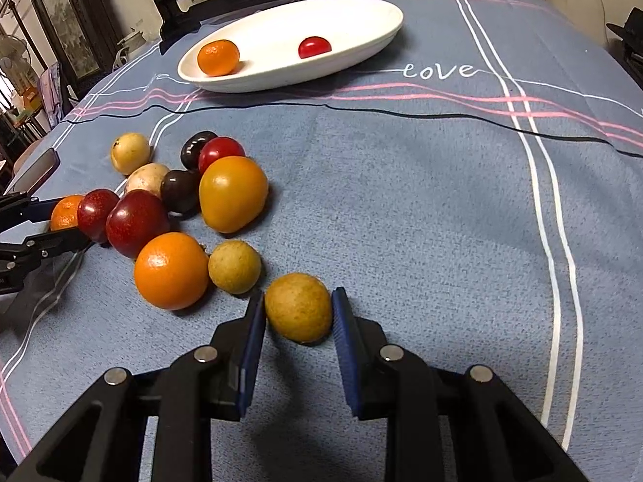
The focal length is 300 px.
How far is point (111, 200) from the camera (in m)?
0.18
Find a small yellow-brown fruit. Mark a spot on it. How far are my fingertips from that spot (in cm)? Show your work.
Where the fingertips would meet: pixel (300, 303), depth ≈ 12.9 cm
Small yellow-brown fruit: pixel (299, 314), depth ≈ 10.6 cm
Forward = object depth - fingertip depth = 10.6 - 12.9 = -2.3 cm
Right of the fingertips ≈ -0.1 cm
Down from the fingertips ≈ -0.2 cm
Distance = sqrt(forward^2 + right^2 + down^2) = sqrt((-2.3)^2 + (-0.1)^2 + (-0.2)^2) = 2.3 cm
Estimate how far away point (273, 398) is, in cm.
10.8
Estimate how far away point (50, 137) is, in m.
0.40
